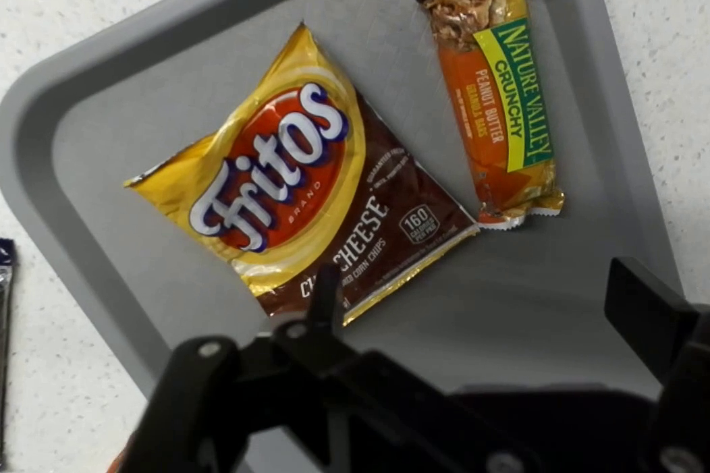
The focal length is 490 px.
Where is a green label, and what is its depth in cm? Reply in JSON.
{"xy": [505, 42], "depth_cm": 22.1}
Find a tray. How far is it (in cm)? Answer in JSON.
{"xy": [493, 322], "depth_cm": 29.5}
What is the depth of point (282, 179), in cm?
23.7
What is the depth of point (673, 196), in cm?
27.6
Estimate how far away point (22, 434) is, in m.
0.313
